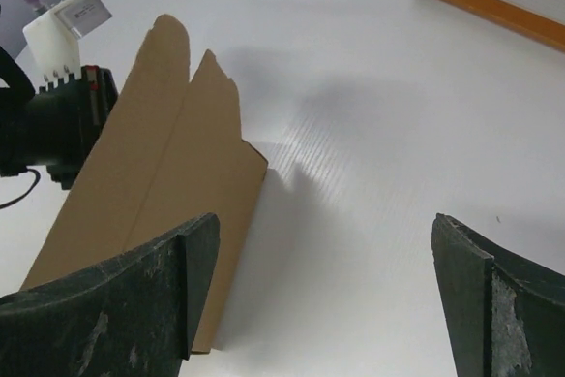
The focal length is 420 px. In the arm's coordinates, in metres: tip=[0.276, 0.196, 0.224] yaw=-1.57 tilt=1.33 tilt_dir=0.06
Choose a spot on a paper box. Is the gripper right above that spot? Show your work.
Paper box: at (155, 163)
Spot straight below the gripper: (405, 308)
Gap right in the picture ~ -0.131 m
Gap up in the picture ~ 0.071 m
Picture right, in the arm's axes = (cos(yaw), sin(yaw)) = (cos(-1.57), sin(-1.57)) = (0.001, -1.000)
Picture up, in the arm's axes = (-sin(yaw), cos(yaw)) = (1.000, 0.001)
Move = gap right * picture right + gap up * picture up = -0.131 * (0.001, -1.000) + 0.071 * (1.000, 0.001) = (0.071, 0.131) m
Target = tip + move = (0.276, 0.196) + (0.071, 0.131) = (0.347, 0.327) m
Distance to move = sqrt(0.071**2 + 0.131**2) = 0.149 m
Lined up (within 0.02 m)? 0.149 >= 0.02, so no
